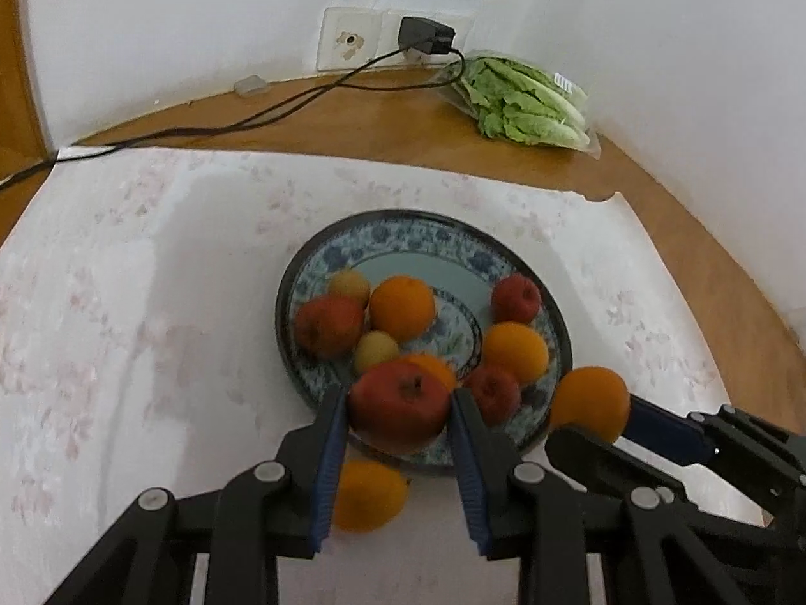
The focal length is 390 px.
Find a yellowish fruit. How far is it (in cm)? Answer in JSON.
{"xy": [376, 346], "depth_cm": 18.7}
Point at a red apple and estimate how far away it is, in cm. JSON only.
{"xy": [397, 407], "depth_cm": 10.4}
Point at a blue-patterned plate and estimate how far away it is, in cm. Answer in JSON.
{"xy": [447, 254], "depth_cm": 26.6}
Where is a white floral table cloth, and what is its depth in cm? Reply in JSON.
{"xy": [117, 363], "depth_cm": 16.9}
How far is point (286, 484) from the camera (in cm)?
7.4
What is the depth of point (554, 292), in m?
0.28
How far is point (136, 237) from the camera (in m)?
0.22
